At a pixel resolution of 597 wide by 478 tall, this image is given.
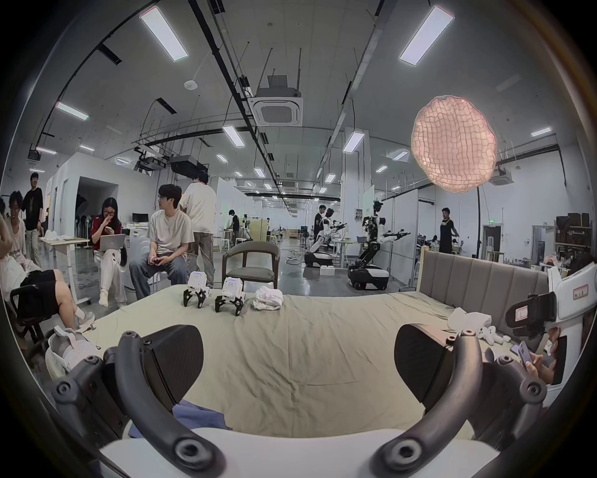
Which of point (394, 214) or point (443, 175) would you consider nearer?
point (443, 175)

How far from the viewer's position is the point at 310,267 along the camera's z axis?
172.91 inches

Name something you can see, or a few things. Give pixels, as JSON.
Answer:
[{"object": "bluish cloth", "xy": [193, 417]}, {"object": "grey headboard", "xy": [484, 277]}]

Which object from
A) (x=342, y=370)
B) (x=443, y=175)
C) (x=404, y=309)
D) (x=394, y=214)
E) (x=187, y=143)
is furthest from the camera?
(x=187, y=143)

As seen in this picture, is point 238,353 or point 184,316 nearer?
point 238,353

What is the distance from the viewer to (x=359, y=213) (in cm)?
590.5

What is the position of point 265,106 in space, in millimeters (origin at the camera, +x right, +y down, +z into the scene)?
(-643, -2537, 2708)

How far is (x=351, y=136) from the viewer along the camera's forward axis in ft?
12.73

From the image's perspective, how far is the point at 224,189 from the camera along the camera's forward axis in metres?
6.94

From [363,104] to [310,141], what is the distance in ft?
9.52

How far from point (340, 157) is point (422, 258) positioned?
21.653 feet

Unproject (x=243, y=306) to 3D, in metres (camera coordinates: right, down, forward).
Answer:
(-0.323, 0.385, 0.943)

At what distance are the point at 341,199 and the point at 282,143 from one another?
362.2 cm

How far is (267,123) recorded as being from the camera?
10.895 feet

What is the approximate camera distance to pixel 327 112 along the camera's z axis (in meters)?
4.97

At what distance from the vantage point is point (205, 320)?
28.32 inches

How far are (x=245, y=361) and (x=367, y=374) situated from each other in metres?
0.41

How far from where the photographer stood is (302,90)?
3.98 meters
